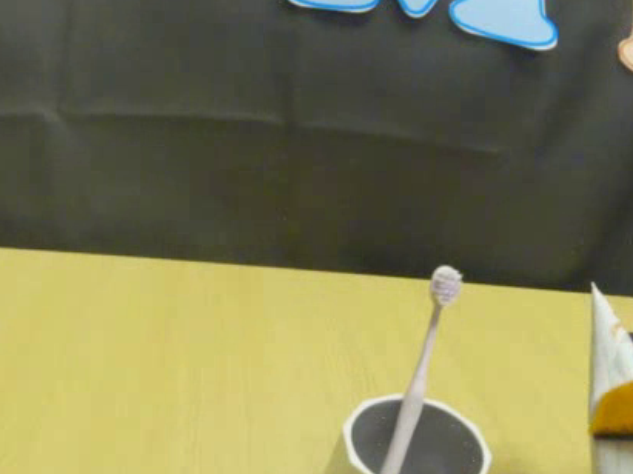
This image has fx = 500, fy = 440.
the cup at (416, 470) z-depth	0.28 m
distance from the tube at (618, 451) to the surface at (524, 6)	0.88 m
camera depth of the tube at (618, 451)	0.17 m
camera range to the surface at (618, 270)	0.99 m
